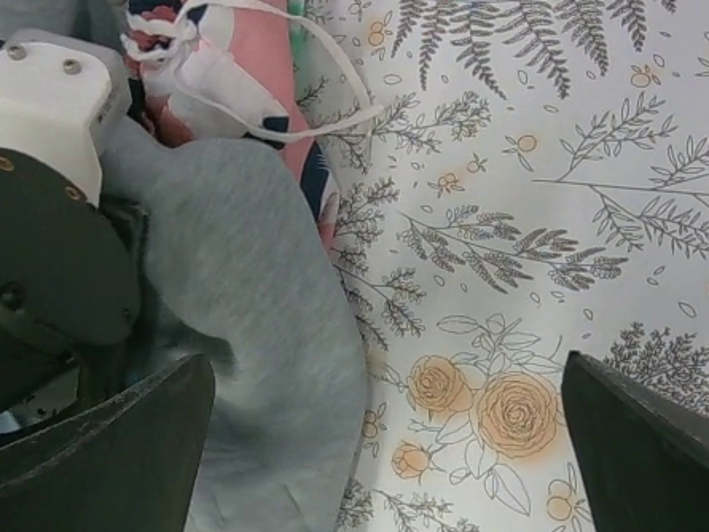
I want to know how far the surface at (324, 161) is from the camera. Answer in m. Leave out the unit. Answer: 0.341
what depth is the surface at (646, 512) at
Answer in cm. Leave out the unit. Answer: 9.8
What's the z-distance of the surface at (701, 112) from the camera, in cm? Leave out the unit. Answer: 25.9
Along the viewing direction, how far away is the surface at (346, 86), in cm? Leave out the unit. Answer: 34.3
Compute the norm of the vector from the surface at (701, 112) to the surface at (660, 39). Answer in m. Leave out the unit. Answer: 0.039
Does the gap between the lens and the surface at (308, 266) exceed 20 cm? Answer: yes
